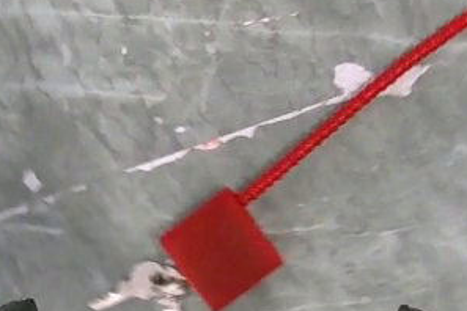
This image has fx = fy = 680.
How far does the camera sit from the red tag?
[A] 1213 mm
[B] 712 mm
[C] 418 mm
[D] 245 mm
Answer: D
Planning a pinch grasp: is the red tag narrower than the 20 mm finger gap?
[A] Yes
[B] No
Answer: B
